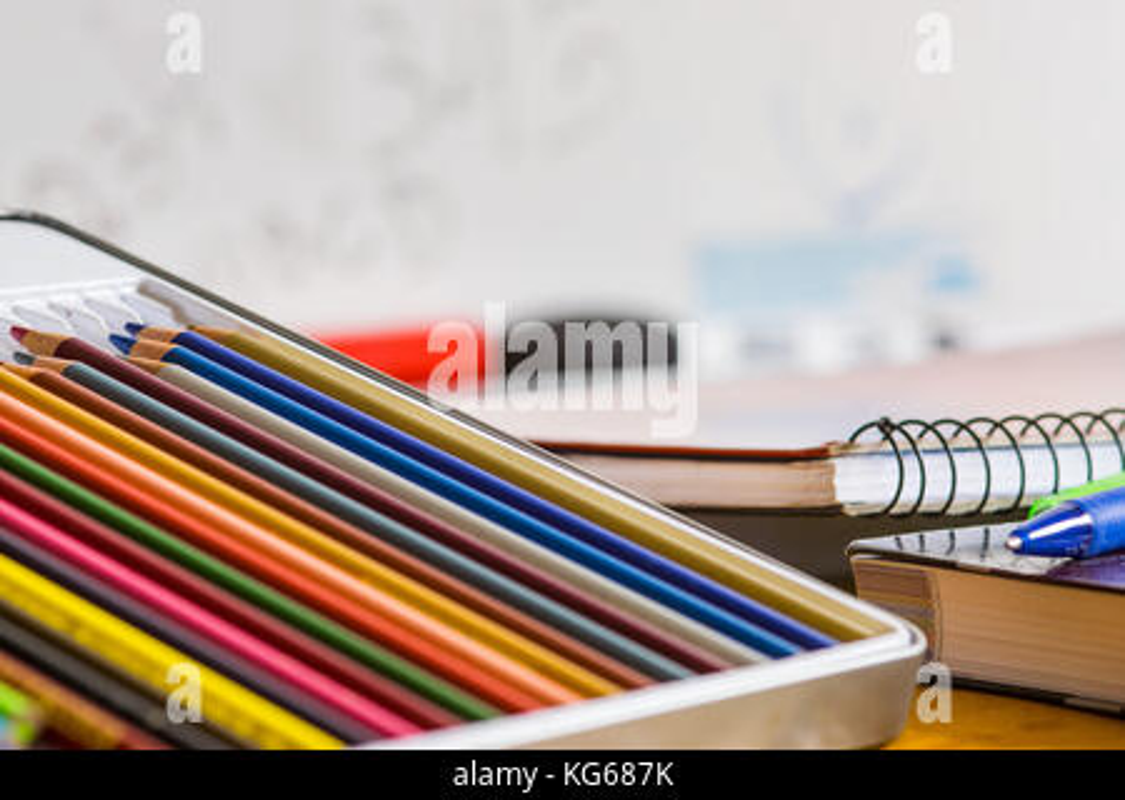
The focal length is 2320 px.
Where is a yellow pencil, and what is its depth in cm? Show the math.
Position in the image: (553, 486)
Edges: (193, 326), (878, 631)
Apparent size = √((878 - 193)² + (631 - 326)²) = 750 px
True size ≈ 12.2 cm
Distance = focal length · true size / apparent size = 2320 · 12.2 / 750 = 37.7 cm
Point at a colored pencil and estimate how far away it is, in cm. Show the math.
Position in the image: (378, 501)
Edges: (33, 331), (743, 661)
Apparent size = √((743 - 33)² + (661 - 331)²) = 783 px
True size ≈ 12.8 cm
Distance = focal length · true size / apparent size = 2320 · 12.8 / 783 = 37.9 cm
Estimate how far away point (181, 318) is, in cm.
42.4
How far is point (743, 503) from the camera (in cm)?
47.6
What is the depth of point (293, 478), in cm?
36.0
